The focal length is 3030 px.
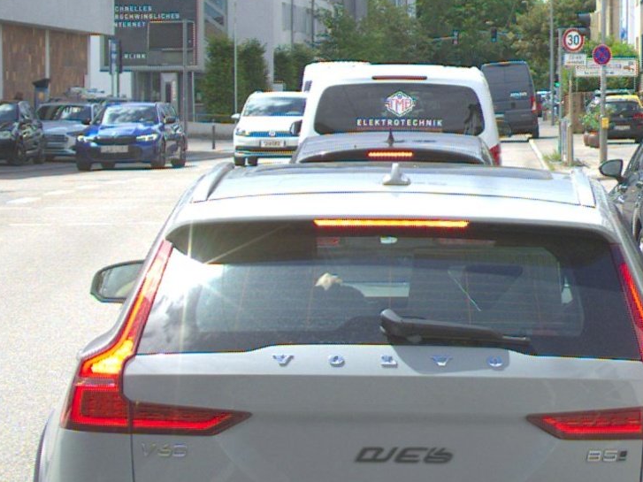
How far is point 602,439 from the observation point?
7242 millimetres

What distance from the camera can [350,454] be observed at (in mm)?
7263

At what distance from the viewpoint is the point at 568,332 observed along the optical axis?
8.94 m

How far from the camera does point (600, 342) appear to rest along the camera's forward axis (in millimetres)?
7248

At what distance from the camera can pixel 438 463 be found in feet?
23.7

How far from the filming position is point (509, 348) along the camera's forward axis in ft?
29.3

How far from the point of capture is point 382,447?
288 inches

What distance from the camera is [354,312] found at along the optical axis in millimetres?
9282
